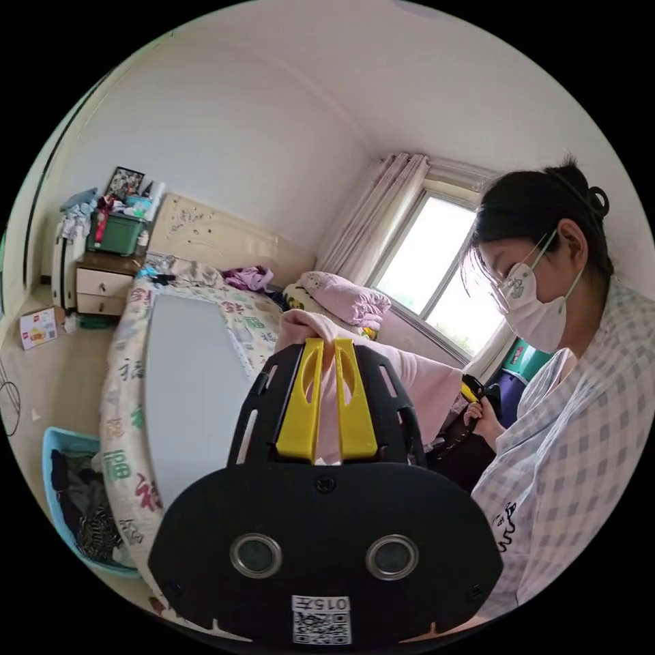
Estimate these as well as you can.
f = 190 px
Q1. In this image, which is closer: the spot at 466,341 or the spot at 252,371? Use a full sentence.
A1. Of the spot at 466,341 and the spot at 252,371, the shallower in depth is the spot at 252,371.

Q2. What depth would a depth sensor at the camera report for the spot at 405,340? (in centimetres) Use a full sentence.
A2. The distance from the camera to the spot at 405,340 is 190 cm.

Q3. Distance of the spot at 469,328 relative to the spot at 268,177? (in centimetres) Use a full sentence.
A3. In the real scene, the spot at 268,177 and the spot at 469,328 are separated by 271 cm, point to point.

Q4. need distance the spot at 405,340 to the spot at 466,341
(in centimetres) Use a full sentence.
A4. As the crow flies, the spot at 405,340 to the spot at 466,341 is 67 cm.

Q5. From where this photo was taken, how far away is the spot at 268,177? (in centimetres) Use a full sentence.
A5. The distance between the lens and the spot at 268,177 is 161 cm.

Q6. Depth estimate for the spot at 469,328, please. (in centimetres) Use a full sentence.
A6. In this image, the depth of the spot at 469,328 is roughly 172 cm.

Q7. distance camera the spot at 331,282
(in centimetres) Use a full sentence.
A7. The spot at 331,282 appears at a camera distance of 170 cm.

